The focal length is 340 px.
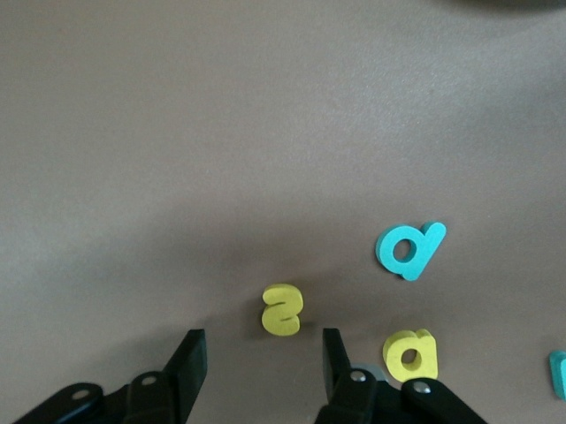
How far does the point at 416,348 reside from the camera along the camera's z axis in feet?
0.556

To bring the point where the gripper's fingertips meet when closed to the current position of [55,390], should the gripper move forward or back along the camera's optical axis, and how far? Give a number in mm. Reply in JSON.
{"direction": "forward", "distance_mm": 23}

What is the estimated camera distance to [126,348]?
183mm

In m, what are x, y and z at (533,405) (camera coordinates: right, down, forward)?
(0.128, 0.098, 0.176)

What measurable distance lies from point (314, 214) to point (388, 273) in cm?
4.8

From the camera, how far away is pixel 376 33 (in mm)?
161

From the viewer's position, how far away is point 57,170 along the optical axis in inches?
6.86

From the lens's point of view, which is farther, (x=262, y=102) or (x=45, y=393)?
(x=45, y=393)

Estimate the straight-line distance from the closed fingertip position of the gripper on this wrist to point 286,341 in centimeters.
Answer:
1.8

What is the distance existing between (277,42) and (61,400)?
0.538 feet

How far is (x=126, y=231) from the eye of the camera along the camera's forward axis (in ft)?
0.578

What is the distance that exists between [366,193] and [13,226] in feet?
0.602

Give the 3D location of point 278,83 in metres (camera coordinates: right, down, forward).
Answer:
(-0.004, -0.064, 0.165)

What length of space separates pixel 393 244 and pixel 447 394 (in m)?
0.075

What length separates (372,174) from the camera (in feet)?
0.551

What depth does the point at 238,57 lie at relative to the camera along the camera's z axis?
16.5cm

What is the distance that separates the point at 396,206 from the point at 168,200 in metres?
0.114

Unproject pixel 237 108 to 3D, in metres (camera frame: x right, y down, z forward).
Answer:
(-0.024, -0.053, 0.167)

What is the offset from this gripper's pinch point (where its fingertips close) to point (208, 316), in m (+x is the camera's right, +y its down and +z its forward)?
(-0.030, -0.009, 0.015)

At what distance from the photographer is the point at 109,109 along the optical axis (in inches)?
6.69

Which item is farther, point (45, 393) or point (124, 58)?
point (45, 393)

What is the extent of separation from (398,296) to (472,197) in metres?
0.061

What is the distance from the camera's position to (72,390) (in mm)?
104

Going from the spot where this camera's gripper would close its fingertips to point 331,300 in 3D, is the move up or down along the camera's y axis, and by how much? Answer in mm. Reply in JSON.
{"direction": "up", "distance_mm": 19}
